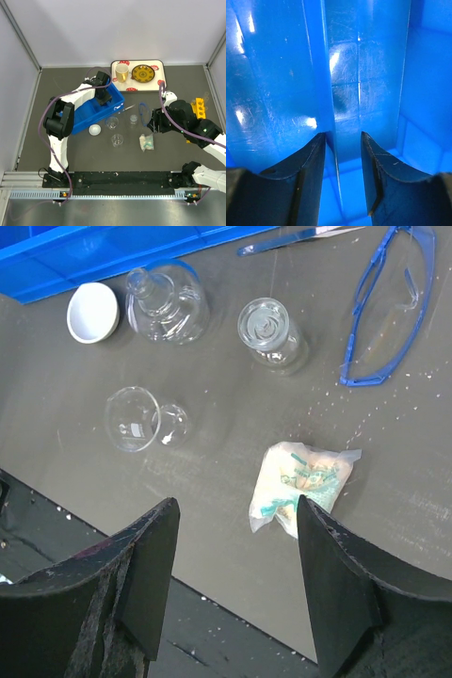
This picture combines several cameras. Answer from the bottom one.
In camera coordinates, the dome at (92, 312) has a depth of 16 in.
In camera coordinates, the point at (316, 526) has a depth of 4 in.
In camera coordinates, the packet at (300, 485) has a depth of 12 in.
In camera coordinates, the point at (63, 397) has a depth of 17 in.
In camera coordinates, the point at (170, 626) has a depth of 15 in.
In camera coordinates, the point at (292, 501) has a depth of 12 in.
